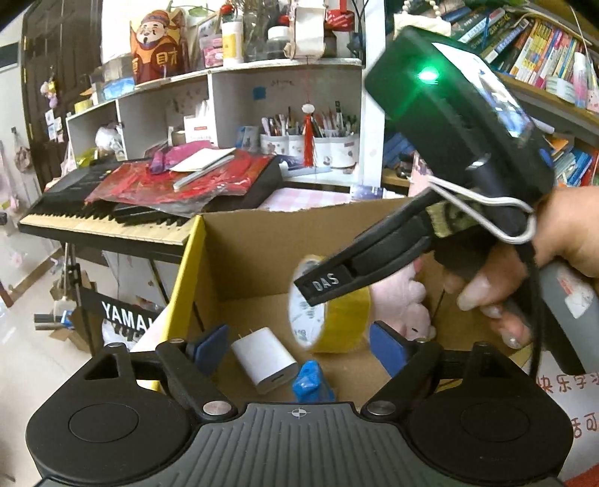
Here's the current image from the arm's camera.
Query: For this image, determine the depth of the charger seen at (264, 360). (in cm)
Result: 23.6
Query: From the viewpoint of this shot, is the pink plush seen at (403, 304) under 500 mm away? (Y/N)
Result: Y
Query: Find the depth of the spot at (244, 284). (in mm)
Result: 325
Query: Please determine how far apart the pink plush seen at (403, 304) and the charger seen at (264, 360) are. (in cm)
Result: 13.7
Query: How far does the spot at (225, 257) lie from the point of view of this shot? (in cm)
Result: 29.9
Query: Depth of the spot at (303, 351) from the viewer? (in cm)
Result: 27.0
